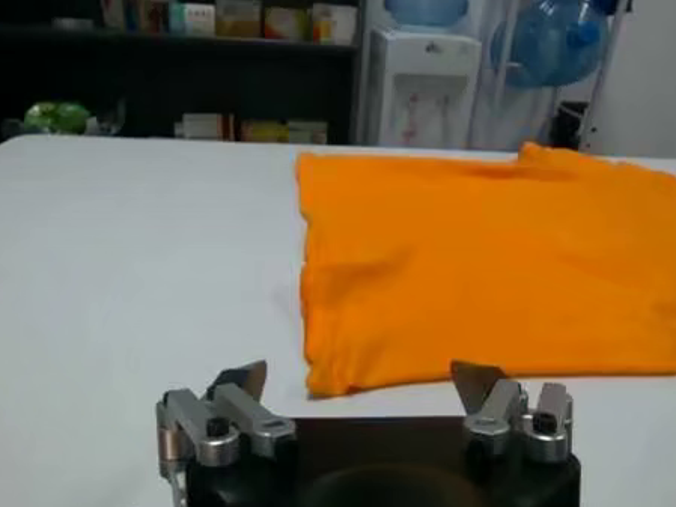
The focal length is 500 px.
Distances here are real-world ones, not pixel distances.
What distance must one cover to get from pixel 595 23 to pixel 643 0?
24.40 inches

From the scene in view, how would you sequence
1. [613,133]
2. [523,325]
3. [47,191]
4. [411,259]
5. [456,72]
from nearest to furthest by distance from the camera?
[523,325]
[411,259]
[47,191]
[456,72]
[613,133]

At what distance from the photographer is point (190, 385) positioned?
291 mm

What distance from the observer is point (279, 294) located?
0.383 m

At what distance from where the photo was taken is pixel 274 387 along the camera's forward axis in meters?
0.294

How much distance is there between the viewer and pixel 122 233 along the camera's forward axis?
0.457 metres

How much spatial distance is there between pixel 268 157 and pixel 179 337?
39.4cm

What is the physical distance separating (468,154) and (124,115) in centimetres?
147.3

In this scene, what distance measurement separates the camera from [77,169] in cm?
59.7

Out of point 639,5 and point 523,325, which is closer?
point 523,325

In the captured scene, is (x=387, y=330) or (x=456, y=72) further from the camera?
(x=456, y=72)

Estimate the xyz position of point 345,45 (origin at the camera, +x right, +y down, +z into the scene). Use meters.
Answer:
(0.023, -0.657, 1.563)

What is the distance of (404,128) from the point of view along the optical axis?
1.611m

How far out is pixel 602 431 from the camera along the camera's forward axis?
27.4 centimetres

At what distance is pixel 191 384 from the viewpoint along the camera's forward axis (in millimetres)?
293

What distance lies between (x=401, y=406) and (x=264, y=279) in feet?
0.542

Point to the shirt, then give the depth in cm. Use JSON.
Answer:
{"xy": [548, 268], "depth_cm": 42.8}

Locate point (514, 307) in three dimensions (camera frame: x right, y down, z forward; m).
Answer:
(0.134, 0.041, 0.375)
